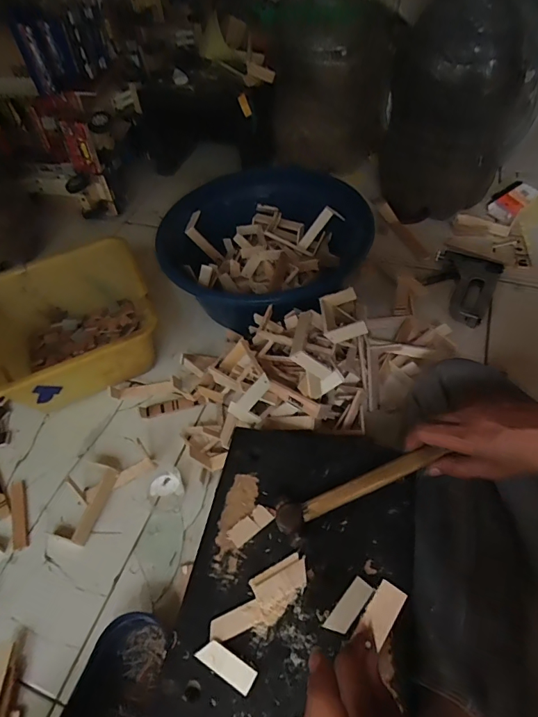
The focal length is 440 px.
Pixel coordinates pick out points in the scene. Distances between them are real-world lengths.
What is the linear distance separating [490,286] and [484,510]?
1.468 feet

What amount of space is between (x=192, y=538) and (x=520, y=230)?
0.818 metres

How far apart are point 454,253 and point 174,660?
76.1cm

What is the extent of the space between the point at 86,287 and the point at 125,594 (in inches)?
20.32

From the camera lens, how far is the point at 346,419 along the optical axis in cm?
59.2

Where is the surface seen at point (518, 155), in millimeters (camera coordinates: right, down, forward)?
(543, -441, 956)

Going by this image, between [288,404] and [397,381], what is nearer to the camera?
[288,404]

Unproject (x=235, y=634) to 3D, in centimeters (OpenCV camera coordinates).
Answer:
(-2.9, 24.0, 38.2)

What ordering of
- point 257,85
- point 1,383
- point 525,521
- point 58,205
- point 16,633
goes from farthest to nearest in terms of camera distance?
point 58,205
point 257,85
point 1,383
point 16,633
point 525,521

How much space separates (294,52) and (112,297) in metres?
0.571

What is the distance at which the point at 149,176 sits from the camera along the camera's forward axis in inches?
40.45

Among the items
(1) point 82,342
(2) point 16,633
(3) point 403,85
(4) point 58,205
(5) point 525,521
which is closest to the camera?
(5) point 525,521

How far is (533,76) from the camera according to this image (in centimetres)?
90.5

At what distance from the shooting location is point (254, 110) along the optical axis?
911mm

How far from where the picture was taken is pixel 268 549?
0.426m

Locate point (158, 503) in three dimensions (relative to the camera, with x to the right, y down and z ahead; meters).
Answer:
(-0.150, 0.196, 0.595)

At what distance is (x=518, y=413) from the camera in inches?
15.52

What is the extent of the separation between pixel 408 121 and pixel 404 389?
45.7 centimetres

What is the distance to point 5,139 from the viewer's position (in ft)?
2.907

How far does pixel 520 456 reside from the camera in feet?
1.257

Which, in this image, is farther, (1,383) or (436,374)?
(1,383)

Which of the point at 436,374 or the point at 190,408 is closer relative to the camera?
the point at 436,374

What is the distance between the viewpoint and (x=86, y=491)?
61.3 cm
